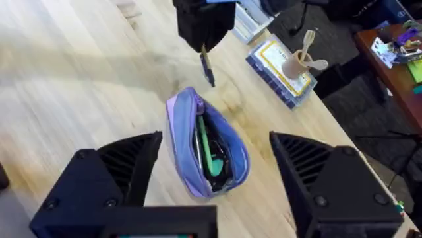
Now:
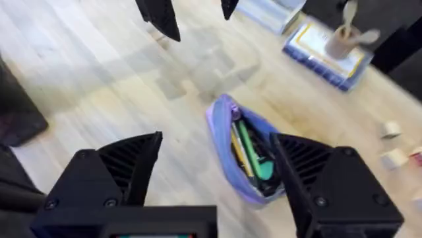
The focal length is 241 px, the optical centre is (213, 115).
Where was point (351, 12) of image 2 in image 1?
[309, 40]
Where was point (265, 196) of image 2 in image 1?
[213, 191]
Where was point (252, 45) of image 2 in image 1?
[220, 47]
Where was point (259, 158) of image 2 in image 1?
[212, 155]
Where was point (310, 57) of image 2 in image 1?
[268, 71]
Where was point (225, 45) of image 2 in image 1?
hidden
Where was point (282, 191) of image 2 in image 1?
[228, 188]
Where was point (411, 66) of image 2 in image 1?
[336, 98]
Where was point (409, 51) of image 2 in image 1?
[339, 85]
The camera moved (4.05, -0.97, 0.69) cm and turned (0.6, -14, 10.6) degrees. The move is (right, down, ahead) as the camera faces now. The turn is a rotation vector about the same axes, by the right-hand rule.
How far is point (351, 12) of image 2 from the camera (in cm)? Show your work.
In image 1: (309, 40)
Lens distortion: small
Corrected for the turn = (309, 40) rotated by (-0.6, 14, -10.6) degrees = (367, 9)
Disparity in x = 367 - 351 = 16 px
Pixels from centre = 367 - 213 = 154 px
Depth = (focal length · move right - pixels from centre · move ahead) / disparity = (241 · 4.05 - 154 · 0.69) / 16 = (976.05 - 106.26) / 16 = 869.79 / 16 = 54.4 cm
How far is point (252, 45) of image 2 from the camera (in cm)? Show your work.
In image 1: (220, 47)
Lens distortion: small
Corrected for the turn = (220, 47) rotated by (-0.6, 14, -10.6) degrees = (267, 42)
Disparity in x = 267 - 252 = 15 px
Pixels from centre = 267 - 213 = 54 px
Depth = (focal length · move right - pixels from centre · move ahead) / disparity = (241 · 4.05 - 54 · 0.69) / 15 = (976.05 - 37.26) / 15 = 938.79 / 15 = 62.6 cm
